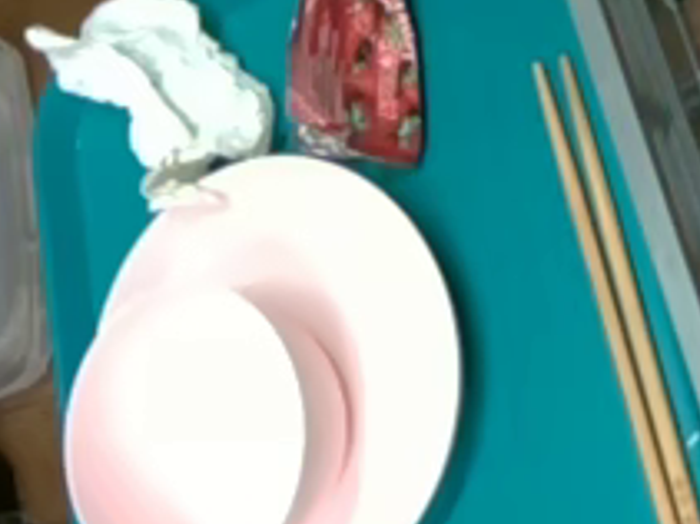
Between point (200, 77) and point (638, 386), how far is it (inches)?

10

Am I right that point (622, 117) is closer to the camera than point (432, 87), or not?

yes

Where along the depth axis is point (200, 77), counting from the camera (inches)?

20

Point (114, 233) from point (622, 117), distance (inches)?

12

